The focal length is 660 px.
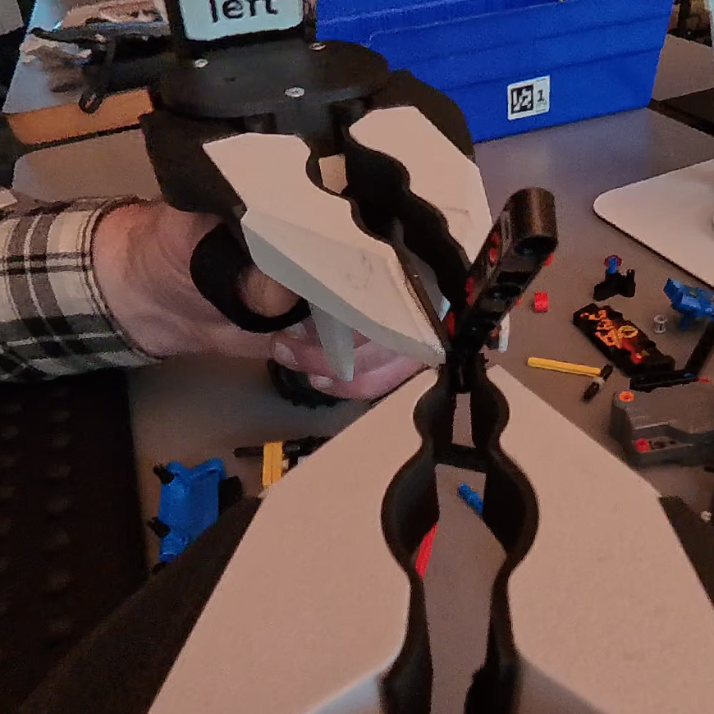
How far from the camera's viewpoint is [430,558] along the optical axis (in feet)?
0.861

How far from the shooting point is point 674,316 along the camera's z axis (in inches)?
14.31

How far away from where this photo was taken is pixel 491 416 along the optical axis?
115 millimetres

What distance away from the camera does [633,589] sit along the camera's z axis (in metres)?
0.073

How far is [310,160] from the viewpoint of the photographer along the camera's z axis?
0.190 m

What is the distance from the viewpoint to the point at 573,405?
31.9 centimetres
